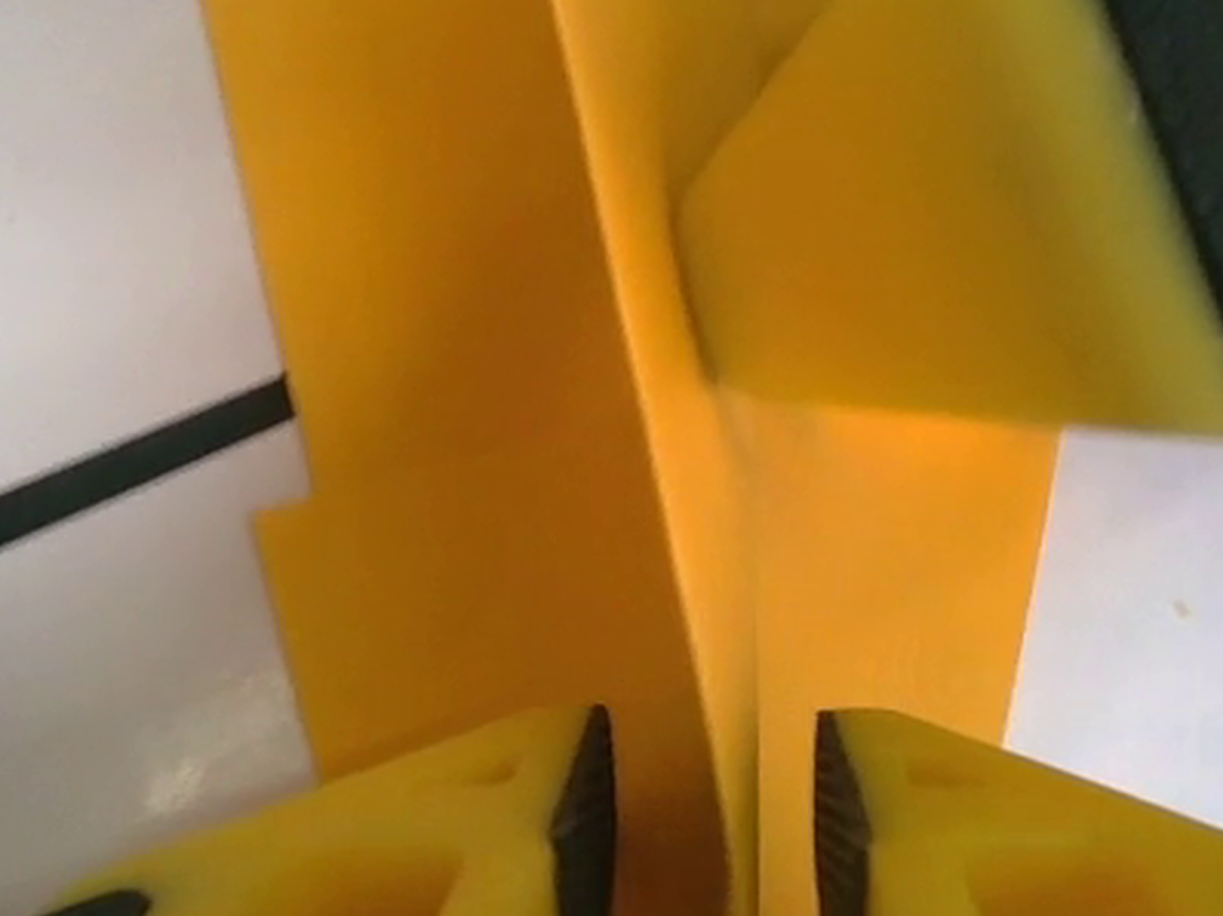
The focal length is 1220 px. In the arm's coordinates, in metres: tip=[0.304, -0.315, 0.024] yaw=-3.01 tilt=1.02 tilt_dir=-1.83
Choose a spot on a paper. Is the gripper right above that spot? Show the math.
Paper: pixel (416, 192)
Going straight down, the gripper lands at: (667, 771)
Gap right in the image ≈ -0.026 m
Gap up in the image ≈ 0.050 m
Image right, in the arm's axes = (cos(yaw), sin(yaw)) = (cos(-3.01), sin(-3.01)) = (-0.991, -0.131)
Image up, in the arm's axes = (-sin(yaw), cos(yaw)) = (0.131, -0.991)
Move = gap right · image right + gap up · image up = -0.026 · (-0.991, -0.131) + 0.050 · (0.131, -0.991) = (0.032, -0.046) m
Goal = tip + move = (0.304, -0.315) + (0.032, -0.046) = (0.336, -0.361) m
Distance to move = √(0.032² + (-0.046)²) = 0.056 m
Lined up (within 0.02 m)? 0.056 ≥ 0.02, so no
